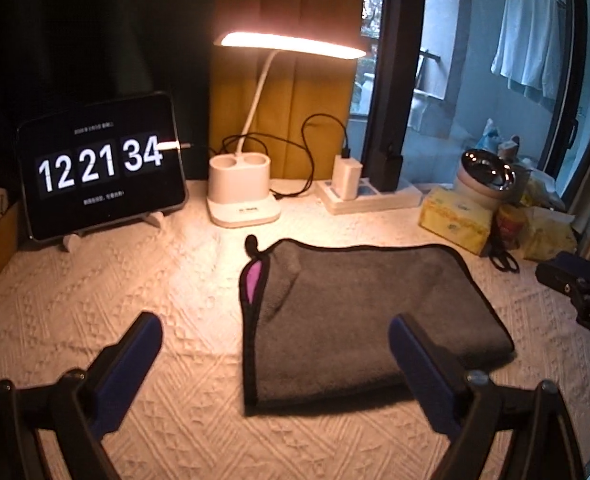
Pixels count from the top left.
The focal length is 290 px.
dist the point at (343, 123) to the white textured tablecloth at (161, 289) ... 37.0 centimeters
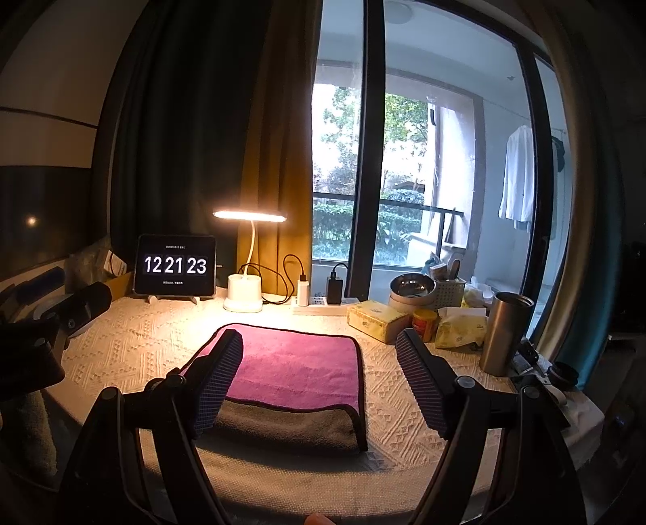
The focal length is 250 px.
dist the point at (385, 251) to the point at (466, 176) ... 116.5 centimeters
